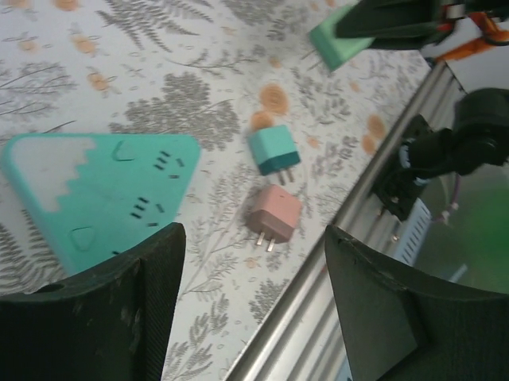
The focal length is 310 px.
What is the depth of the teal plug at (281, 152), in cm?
33.3
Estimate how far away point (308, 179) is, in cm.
36.3
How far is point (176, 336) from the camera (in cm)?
25.0
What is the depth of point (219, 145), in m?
0.314
